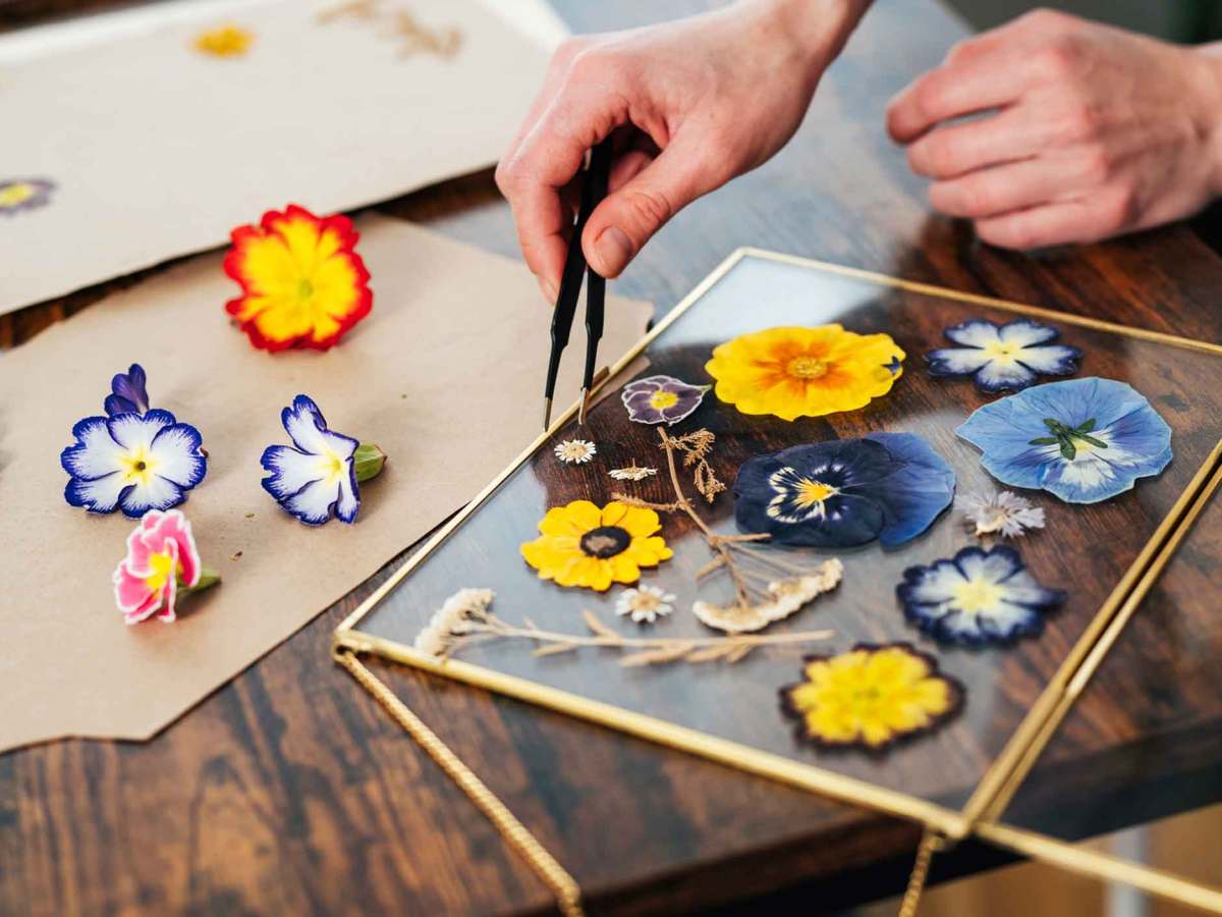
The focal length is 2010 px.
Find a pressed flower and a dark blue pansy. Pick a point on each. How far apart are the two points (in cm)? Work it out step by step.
Pressed flower: pixel (1070, 438), depth: about 47.2 cm
Dark blue pansy: pixel (844, 491), depth: about 46.0 cm
Gap across the image: about 5.6 cm
Depth gap = 47.2 - 46.0 = 1.2 cm
Distance = sqrt(gap across the image^2 + depth gap^2) = sqrt(5.6^2 + 1.2^2) = 5.7 cm
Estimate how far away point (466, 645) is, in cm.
43.1
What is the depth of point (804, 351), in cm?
51.3
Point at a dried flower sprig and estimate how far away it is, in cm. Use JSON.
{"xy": [488, 626], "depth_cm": 43.4}
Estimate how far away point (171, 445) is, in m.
0.49
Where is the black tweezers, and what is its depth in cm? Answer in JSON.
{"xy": [574, 287], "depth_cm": 52.5}
